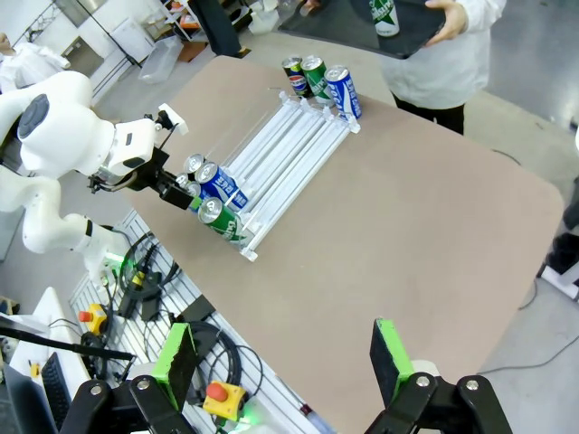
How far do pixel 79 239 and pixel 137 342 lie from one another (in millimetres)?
361

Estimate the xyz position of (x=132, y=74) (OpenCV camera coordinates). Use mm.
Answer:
(-2022, -1941, 3575)

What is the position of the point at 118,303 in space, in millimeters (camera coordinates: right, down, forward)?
(-565, 255, 959)

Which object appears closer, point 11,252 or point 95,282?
point 95,282

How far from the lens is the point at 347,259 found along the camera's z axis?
0.597 m

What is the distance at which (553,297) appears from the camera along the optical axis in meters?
1.111

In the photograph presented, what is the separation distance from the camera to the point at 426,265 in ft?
1.758

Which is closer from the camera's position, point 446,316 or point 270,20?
point 446,316

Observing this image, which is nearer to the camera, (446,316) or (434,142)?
(446,316)

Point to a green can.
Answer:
(384, 14)

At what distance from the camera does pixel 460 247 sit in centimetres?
52.4

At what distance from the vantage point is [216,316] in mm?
817

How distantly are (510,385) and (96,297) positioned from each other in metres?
1.681

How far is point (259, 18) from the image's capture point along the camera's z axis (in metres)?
2.609

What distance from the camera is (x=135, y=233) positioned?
1.063m

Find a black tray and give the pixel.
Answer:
(344,31)

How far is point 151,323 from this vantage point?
2.902ft

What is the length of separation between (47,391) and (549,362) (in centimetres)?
199.1

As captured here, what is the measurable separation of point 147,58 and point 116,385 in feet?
11.768
